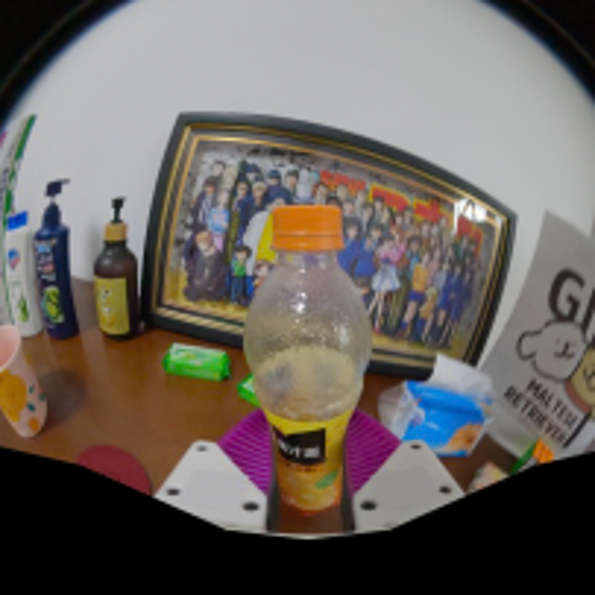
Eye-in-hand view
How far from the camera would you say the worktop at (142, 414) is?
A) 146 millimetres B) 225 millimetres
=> B
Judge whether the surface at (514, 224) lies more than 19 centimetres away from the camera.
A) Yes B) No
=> A
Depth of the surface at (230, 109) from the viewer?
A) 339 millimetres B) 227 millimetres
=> A
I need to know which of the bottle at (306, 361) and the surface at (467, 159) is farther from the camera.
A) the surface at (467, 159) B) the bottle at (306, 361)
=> A
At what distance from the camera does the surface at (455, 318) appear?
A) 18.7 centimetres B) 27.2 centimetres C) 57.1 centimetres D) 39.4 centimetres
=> D
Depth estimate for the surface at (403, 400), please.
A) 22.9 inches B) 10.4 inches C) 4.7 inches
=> B
